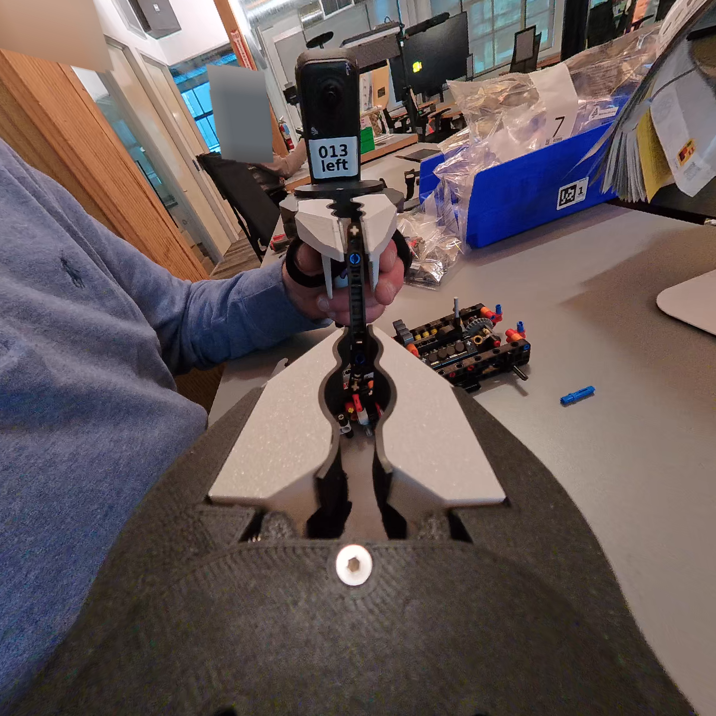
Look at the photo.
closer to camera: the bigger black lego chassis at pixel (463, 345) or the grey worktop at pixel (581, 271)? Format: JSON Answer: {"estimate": "bigger black lego chassis"}
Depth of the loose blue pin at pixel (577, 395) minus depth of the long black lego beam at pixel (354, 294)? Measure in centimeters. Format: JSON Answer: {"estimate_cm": 7.7}
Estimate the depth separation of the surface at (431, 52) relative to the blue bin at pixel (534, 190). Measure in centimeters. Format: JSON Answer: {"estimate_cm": 438.1}
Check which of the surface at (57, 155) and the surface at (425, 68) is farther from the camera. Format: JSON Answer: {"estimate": "surface at (425, 68)"}
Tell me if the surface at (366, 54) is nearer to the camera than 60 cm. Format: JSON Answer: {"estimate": false}
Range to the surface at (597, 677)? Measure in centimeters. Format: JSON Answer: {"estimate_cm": 3.9}
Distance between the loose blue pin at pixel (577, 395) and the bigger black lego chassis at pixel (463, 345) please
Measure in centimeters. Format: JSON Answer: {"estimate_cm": 8.7}
